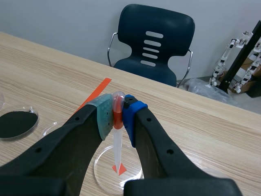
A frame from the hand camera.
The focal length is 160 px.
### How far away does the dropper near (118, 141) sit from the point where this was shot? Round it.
14cm.

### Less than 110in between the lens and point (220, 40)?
Yep.

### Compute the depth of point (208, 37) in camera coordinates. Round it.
136cm.

